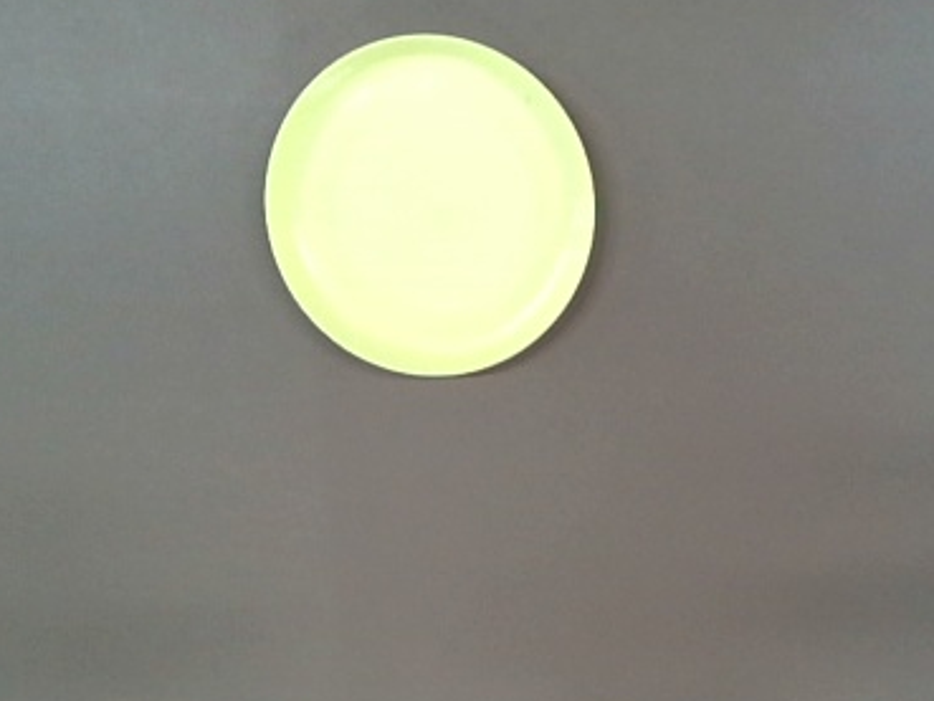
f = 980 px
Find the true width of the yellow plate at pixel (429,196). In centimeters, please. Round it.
18 cm
